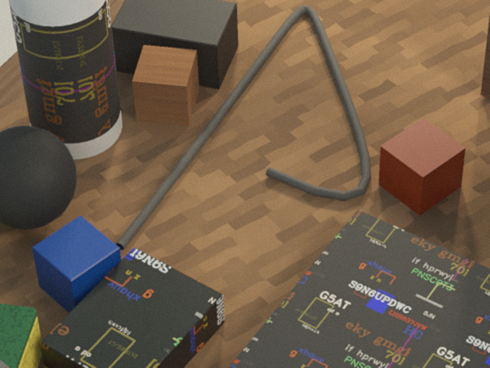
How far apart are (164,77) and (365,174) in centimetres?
15.3

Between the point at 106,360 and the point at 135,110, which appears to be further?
the point at 135,110

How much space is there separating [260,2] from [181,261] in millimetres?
263

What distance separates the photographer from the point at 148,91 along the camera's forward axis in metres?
1.066

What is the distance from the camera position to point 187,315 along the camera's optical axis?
0.930 m

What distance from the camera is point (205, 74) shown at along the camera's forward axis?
3.615 feet

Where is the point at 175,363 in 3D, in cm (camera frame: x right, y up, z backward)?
(-4.1, -10.6, -92.5)

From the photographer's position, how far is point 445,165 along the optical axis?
1.005 meters

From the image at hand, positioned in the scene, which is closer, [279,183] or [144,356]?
[144,356]

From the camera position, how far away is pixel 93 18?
0.988 m

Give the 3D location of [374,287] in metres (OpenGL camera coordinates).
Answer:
(0.079, -0.063, -0.951)

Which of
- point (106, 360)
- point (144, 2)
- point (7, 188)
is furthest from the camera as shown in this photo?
point (144, 2)

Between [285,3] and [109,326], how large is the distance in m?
0.350

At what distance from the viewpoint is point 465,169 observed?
1.048 meters

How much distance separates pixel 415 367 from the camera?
0.908 m

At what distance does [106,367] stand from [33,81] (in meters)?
0.218

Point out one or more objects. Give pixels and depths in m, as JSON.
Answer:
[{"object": "box", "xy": [178, 31], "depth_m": 1.091}, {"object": "ball", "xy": [34, 177], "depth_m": 0.974}]

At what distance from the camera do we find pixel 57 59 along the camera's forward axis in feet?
3.277
